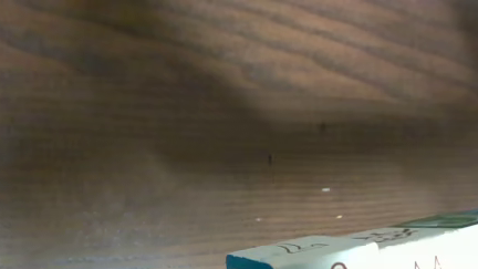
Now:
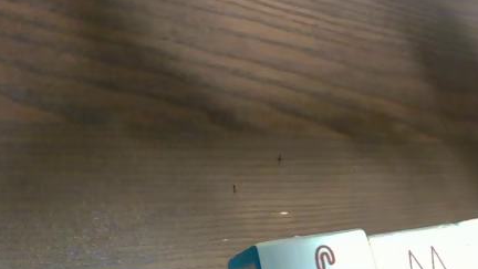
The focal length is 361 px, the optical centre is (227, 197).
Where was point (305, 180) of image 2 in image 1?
[352, 152]
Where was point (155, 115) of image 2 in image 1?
[180, 68]
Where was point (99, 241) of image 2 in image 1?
[112, 219]
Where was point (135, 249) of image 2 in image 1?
[154, 229]
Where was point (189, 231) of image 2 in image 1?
[217, 209]
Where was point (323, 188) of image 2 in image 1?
[371, 162]
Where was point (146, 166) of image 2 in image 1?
[168, 130]
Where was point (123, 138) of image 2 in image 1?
[141, 96]
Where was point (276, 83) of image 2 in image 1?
[323, 34]
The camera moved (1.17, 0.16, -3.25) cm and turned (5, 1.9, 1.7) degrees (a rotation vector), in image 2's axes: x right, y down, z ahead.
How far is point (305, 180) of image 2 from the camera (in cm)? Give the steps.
Match in image 1: (352, 152)
Lens distortion: small
Corrected for the turn = (352, 152) rotated by (-5, -1.9, -1.7) degrees = (337, 181)
Shift in x = 337 - 305 = 32 px
Pixels from centre = 337 - 227 = 110 px
Depth = (focal length · move right - pixels from centre · move ahead) / shift = (361 · 1.17 - 110 · (-3.25)) / 32 = (422.37 - (-357.5)) / 32 = 779.87 / 32 = 24.4 cm
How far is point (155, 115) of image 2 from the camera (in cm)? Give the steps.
Match in image 1: (180, 68)
Lens distortion: small
Corrected for the turn = (180, 68) rotated by (-5, -1.9, -1.7) degrees = (166, 104)
Shift in x = 166 - 155 = 11 px
Pixels from centre = 166 - 227 = -61 px
Depth = (focal length · move right - pixels from centre · move ahead) / shift = (361 · 1.17 - (-61) · (-3.25)) / 11 = (422.37 - 198.25) / 11 = 224.12 / 11 = 20.4 cm
